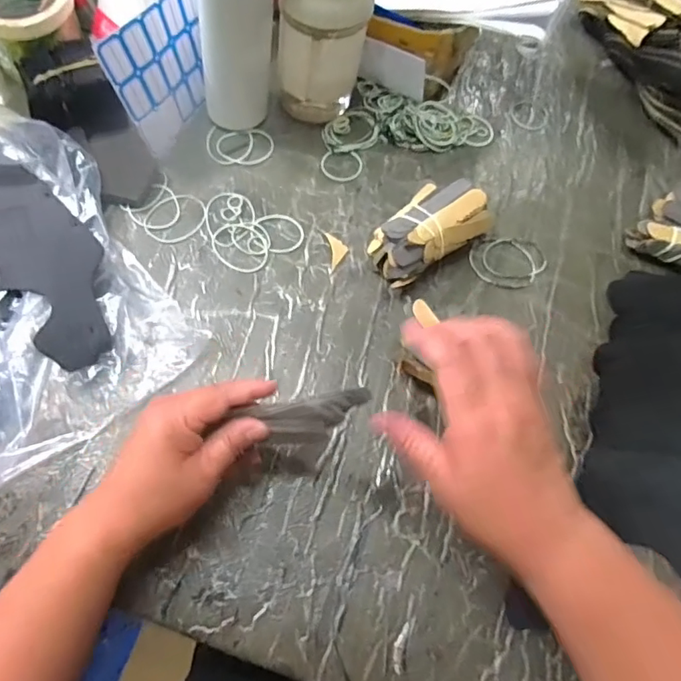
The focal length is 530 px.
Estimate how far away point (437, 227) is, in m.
0.457
